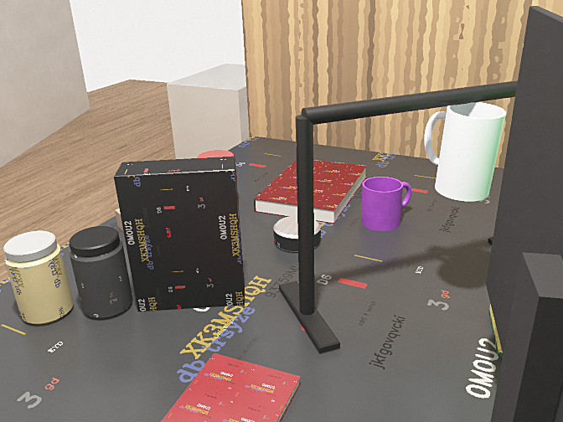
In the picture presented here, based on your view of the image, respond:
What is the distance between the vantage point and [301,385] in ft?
2.158

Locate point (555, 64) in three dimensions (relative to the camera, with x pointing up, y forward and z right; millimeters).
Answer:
(114, 421, 214)

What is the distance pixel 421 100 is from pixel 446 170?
98 millimetres

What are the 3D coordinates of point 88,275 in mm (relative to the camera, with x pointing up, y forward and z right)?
(-91, 753, -271)

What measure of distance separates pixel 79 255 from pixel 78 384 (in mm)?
174

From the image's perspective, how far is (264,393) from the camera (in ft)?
2.071

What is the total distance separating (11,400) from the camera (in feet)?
2.130

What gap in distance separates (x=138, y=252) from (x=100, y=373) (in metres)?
0.169

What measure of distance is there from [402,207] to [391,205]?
0.240ft

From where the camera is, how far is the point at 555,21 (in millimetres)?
428

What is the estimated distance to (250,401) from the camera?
62.1 centimetres

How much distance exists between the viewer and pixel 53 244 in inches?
29.83

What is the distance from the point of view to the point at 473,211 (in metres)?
1.072

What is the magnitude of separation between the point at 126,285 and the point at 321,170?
22.40 inches

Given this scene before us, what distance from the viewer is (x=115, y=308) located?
785mm

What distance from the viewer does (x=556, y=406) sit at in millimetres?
372

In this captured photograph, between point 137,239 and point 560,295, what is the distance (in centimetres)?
56.0

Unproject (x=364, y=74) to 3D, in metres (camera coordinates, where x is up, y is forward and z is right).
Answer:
(0.339, 1.333, 0.206)
